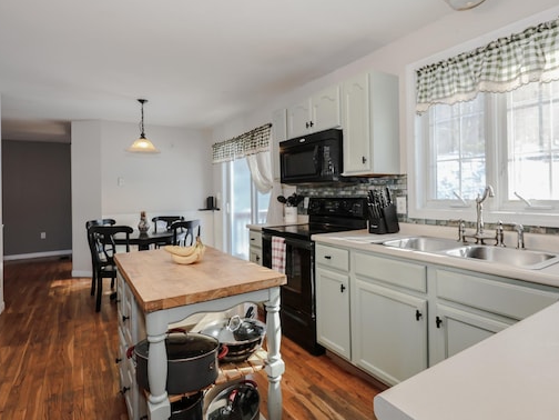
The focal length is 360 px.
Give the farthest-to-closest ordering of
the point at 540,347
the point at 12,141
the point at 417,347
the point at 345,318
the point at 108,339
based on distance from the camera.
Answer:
the point at 12,141 → the point at 108,339 → the point at 345,318 → the point at 417,347 → the point at 540,347

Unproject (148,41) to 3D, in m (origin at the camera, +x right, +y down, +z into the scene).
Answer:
(-0.96, -1.23, 2.72)

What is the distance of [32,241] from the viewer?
734 centimetres

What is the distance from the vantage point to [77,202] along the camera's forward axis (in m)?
5.61

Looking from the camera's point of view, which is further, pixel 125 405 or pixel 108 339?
pixel 108 339

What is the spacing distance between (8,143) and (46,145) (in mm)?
579

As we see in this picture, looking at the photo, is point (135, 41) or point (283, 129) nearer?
point (135, 41)

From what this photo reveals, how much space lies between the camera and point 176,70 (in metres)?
3.34

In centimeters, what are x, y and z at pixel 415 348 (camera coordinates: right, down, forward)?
(71, 72, 185)

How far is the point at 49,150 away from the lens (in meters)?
7.41

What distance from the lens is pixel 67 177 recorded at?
24.7 ft

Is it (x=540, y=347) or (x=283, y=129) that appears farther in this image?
(x=283, y=129)

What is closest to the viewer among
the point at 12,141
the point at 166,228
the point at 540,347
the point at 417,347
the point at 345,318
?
the point at 540,347

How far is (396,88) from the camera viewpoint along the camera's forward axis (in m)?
2.62

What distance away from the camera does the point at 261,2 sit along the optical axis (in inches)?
85.1

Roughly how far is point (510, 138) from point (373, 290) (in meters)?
1.19

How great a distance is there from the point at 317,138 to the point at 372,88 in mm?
594

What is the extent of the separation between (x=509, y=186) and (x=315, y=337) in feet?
5.29

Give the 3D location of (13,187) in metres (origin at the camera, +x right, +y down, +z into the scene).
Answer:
(-4.94, -0.43, 7.15)

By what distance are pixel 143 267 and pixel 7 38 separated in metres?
2.20

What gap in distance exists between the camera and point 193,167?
6270 millimetres

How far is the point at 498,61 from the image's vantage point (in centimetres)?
198

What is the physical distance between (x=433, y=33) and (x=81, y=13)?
2.26 m
